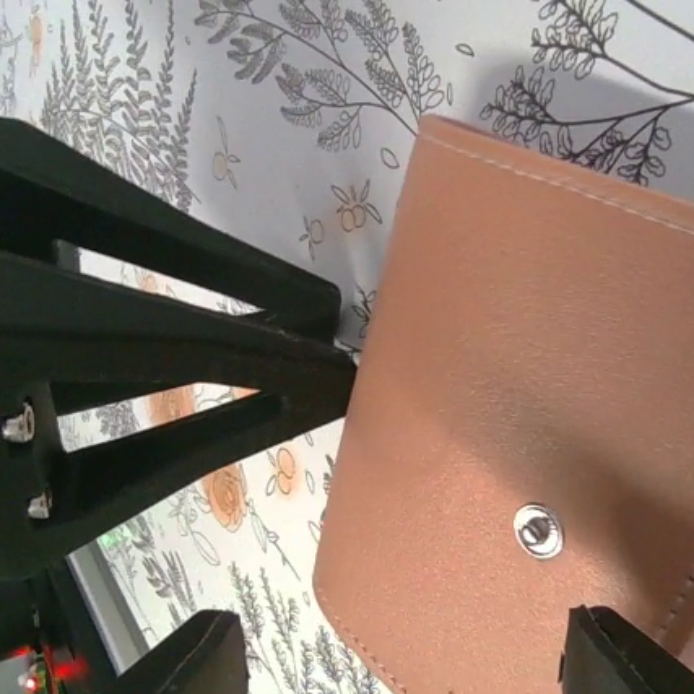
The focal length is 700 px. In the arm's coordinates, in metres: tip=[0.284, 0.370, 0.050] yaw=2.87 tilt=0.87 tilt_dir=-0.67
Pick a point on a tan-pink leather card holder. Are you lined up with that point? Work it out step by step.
Tan-pink leather card holder: at (613, 333)
Where the gripper would land if it went straight down: (543, 587)
Offset right in the image ≈ 0.012 m
Offset up in the image ≈ 0.042 m
Image right, in the arm's axes = (cos(yaw), sin(yaw)) = (cos(2.87), sin(2.87)) = (-0.963, 0.268)
Image up, in the arm's axes = (-sin(yaw), cos(yaw)) = (-0.268, -0.963)
Move = offset right × image right + offset up × image up = 0.012 × (-0.963, 0.268) + 0.042 × (-0.268, -0.963) = (-0.023, -0.037) m
Goal = tip + move = (0.284, 0.370) + (-0.023, -0.037) = (0.261, 0.333) m
Distance to move = √((-0.023)² + (-0.037)²) = 0.044 m
Lined up (within 0.02 m)? 0.044 ≥ 0.02, so no
